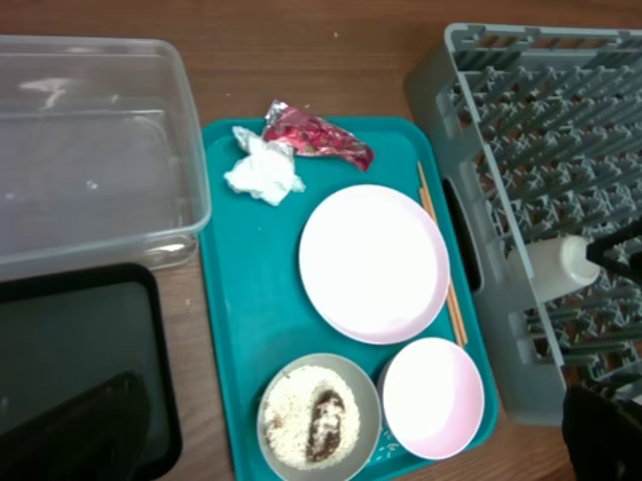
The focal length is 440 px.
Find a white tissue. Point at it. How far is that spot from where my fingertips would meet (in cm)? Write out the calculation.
Where the fingertips would meet: pixel (354, 395), depth: about 9.5 cm
White tissue: pixel (260, 175), depth: about 46.8 cm
Forward = object depth - fingertip depth = 46.8 - 9.5 = 37.3 cm
Right of the fingertips: about -10.5 cm
Down from the fingertips: about -10.5 cm
Total distance = sqrt(forward^2 + right^2 + down^2) = sqrt(37.3^2 + (-10.5)^2 + (-10.5)^2) = 40.1 cm
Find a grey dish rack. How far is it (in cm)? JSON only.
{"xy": [566, 114], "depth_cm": 66.4}
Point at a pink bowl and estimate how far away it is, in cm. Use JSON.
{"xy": [432, 394], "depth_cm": 48.0}
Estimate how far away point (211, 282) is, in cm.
43.8
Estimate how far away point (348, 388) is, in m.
0.45
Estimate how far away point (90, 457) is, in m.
0.08
